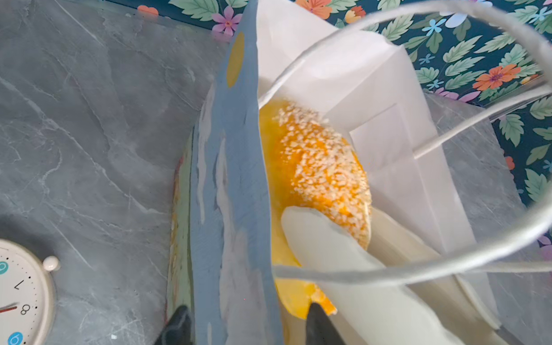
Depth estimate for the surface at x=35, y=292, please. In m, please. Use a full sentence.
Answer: The z-distance from the camera to the surface at x=35, y=292 is 0.258 m.
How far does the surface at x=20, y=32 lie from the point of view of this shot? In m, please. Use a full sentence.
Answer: The range from the camera to the surface at x=20, y=32 is 0.343 m.
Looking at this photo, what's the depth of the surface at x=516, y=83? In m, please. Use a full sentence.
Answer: The camera is separated from the surface at x=516, y=83 by 0.742 m.
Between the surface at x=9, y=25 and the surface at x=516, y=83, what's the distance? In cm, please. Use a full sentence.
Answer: The estimated distance from the surface at x=516, y=83 to the surface at x=9, y=25 is 98.5 cm.
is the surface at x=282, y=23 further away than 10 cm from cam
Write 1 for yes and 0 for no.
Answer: 1
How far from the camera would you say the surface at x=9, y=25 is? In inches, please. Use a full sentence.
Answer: The depth of the surface at x=9, y=25 is 13.4 in.
